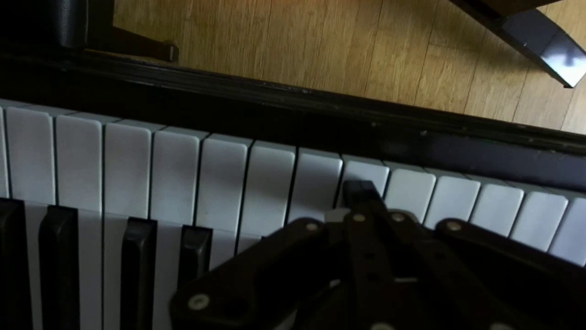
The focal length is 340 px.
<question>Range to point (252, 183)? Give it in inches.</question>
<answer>6.6 inches</answer>
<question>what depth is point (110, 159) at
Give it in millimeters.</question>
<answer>165 millimeters</answer>
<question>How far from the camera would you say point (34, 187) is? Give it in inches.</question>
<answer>6.7 inches</answer>
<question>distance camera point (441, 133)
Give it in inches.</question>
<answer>7.1 inches</answer>
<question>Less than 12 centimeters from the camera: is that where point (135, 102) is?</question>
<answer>no</answer>
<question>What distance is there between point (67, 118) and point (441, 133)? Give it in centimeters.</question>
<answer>18.8 centimeters</answer>
